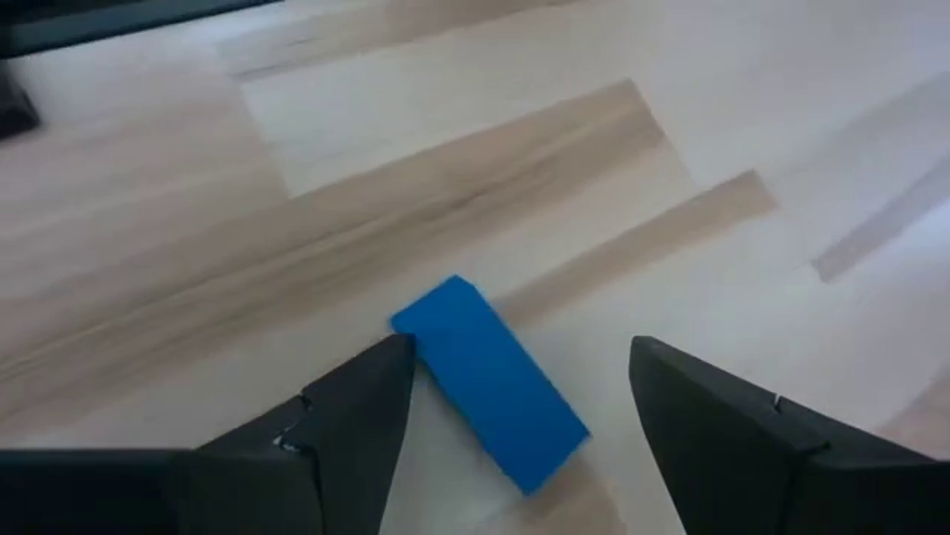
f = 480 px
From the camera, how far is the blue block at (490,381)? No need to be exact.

11 centimeters

